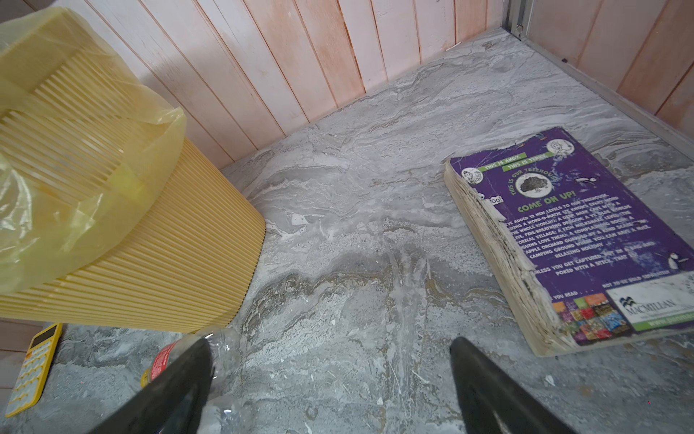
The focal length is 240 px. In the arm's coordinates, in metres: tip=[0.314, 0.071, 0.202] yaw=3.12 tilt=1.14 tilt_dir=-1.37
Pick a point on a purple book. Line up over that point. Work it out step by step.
Purple book: pixel (613, 263)
Going straight down, the gripper lands at: (410, 377)
Gap right in the picture ~ 0.176 m
Gap up in the picture ~ 0.067 m
Picture right, in the arm's axes = (cos(yaw), sin(yaw)) = (cos(3.12), sin(3.12)) = (-1.000, 0.022)
Picture up, in the arm's axes = (-sin(yaw), cos(yaw)) = (-0.022, -1.000)
Move = gap right * picture right + gap up * picture up = 0.176 * (-1.000, 0.022) + 0.067 * (-0.022, -1.000) = (-0.177, -0.063) m
Goal = tip + move = (0.314, 0.071) + (-0.177, -0.063) = (0.137, 0.008) m
Distance to move = sqrt((-0.177)**2 + (-0.063)**2) = 0.188 m
Lined up before the move (within 0.02 m)? 0.188 >= 0.02, so no
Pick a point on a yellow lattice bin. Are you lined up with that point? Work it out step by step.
Yellow lattice bin: pixel (97, 157)
Going straight down, the gripper lands at: (410, 377)
Gap right in the picture ~ -0.175 m
Gap up in the picture ~ 0.132 m
Picture right, in the arm's axes = (cos(yaw), sin(yaw)) = (cos(3.12), sin(3.12)) = (-1.000, 0.022)
Picture up, in the arm's axes = (-sin(yaw), cos(yaw)) = (-0.022, -1.000)
Move = gap right * picture right + gap up * picture up = -0.175 * (-1.000, 0.022) + 0.132 * (-0.022, -1.000) = (0.172, -0.136) m
Goal = tip + move = (0.314, 0.071) + (0.172, -0.136) = (0.486, -0.065) m
Distance to move = sqrt(0.172**2 + (-0.136)**2) = 0.219 m
Lined up (within 0.02 m)? 0.219 >= 0.02, so no
